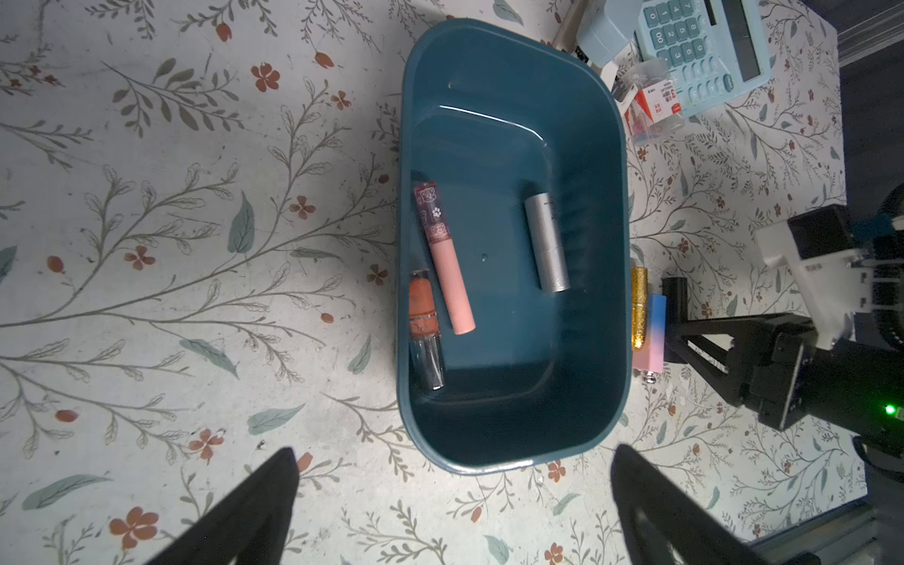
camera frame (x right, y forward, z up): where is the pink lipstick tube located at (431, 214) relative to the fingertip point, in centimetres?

(-1.4, 12.3, 9.4)

